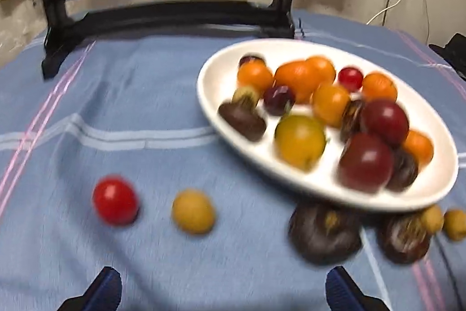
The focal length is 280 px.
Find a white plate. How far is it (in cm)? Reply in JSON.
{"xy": [217, 78], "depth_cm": 24.1}
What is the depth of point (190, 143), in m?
0.217
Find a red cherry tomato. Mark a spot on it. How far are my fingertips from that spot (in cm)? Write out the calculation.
Where the fingertips would meet: pixel (221, 267), depth ≈ 13.1 cm
Red cherry tomato: pixel (114, 198), depth ≈ 15.3 cm
Forward = object depth - fingertip depth = 15.3 - 13.1 = 2.2 cm
Right of the fingertips ≈ -6.3 cm
Down from the fingertips ≈ -3.3 cm
Total distance = √(forward² + right² + down²) = √(2.2² + (-6.3)² + (-3.3)²) = 7.4 cm
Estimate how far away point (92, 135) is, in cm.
21.4
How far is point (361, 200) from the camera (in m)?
0.144
